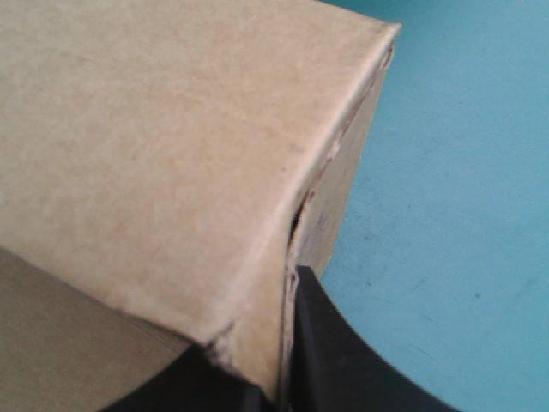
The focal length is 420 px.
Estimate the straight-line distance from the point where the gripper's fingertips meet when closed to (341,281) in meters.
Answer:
0.184

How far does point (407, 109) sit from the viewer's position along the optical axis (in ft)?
1.096

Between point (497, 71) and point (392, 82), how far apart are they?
0.276 feet

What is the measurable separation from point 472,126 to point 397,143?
2.32 inches

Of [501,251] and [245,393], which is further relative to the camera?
[501,251]

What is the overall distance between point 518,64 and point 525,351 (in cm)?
21.7

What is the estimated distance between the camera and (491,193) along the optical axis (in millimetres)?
313

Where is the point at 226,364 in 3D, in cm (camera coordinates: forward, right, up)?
(7.2, -0.8, -3.0)

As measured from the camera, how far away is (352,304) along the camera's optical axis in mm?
292

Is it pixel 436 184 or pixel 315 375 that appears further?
pixel 436 184

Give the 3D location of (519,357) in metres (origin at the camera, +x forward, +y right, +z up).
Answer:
(0.281, 0.161, -0.113)

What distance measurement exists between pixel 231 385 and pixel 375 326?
0.797 feet

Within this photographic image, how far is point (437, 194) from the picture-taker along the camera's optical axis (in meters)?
0.313

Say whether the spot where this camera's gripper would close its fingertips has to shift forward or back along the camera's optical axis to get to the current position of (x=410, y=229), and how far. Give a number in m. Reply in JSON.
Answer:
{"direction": "forward", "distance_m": 0.184}

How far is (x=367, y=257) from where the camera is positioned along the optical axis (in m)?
0.301

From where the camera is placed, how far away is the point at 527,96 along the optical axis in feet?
1.097

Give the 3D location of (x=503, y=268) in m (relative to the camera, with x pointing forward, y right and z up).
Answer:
(0.297, 0.159, -0.057)

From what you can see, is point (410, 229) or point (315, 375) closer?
point (315, 375)

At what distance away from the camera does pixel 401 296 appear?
0.961 ft

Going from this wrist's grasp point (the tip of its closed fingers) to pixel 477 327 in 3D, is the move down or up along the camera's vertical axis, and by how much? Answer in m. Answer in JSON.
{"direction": "down", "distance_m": 0.062}

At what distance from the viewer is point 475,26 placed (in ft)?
1.163

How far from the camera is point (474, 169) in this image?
31.8 centimetres

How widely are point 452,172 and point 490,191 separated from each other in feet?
0.097

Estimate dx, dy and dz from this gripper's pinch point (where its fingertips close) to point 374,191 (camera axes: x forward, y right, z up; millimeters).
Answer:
(193, 74, 28)
